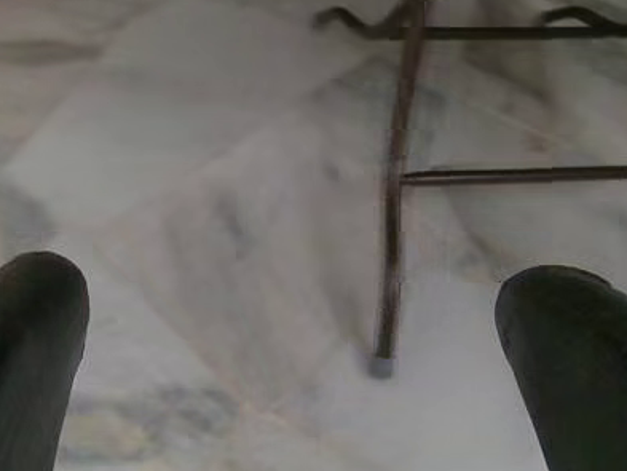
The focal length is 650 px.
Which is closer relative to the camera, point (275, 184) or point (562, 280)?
point (562, 280)

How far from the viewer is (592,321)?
0.084m

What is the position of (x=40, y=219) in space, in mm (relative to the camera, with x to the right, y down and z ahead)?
(-352, -22, 809)

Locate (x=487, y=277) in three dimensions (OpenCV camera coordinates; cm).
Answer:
(22.3, 5.3, 86.6)

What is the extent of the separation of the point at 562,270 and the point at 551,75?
106.9 centimetres

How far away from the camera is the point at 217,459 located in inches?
27.11

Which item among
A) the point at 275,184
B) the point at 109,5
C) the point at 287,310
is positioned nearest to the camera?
the point at 287,310

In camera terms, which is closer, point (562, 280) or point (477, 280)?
point (562, 280)

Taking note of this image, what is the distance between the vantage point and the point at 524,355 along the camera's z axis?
0.098 m

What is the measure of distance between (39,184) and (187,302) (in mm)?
264

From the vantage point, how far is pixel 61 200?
32.55 inches

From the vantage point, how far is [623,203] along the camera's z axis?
961mm

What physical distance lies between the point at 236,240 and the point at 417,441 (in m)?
0.327

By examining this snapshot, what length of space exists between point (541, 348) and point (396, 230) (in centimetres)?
66.1

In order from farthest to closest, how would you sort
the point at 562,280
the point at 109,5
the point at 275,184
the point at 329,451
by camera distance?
1. the point at 109,5
2. the point at 275,184
3. the point at 329,451
4. the point at 562,280

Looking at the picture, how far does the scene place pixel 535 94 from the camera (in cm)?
105.4

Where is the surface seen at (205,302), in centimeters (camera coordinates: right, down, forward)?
(-13.3, 8.0, 78.4)

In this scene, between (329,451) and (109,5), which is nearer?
(329,451)

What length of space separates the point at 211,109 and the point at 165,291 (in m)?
0.297

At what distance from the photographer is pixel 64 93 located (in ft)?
2.996

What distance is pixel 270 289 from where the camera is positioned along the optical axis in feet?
2.648

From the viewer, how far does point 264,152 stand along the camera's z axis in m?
0.914

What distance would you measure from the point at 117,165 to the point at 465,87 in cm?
54.7
